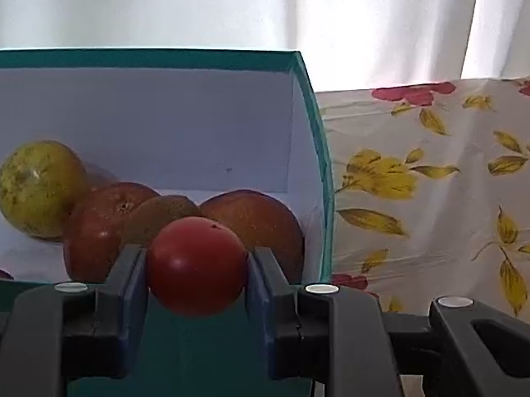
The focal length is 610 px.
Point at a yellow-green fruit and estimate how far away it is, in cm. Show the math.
Location: (41, 179)
Edge pixels: (15, 227), (65, 145)
Apparent size = √((65 - 15)² + (227 - 145)²) = 96 px
Physical size ≈ 6.2 cm
Distance from the camera = focal length × physical size / apparent size = 610 × 6.2 / 96 = 39.4 cm
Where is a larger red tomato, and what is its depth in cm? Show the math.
Location: (195, 257)
Edge pixels: (197, 216), (197, 316)
Apparent size = 316 - 216 = 100 px
Physical size ≈ 2.1 cm
Distance from the camera = focal length × physical size / apparent size = 610 × 2.1 / 100 = 12.8 cm
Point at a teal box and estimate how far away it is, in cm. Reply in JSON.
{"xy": [200, 124], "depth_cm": 41.3}
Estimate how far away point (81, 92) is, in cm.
40.9
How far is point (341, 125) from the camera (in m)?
0.517
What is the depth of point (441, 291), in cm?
33.7
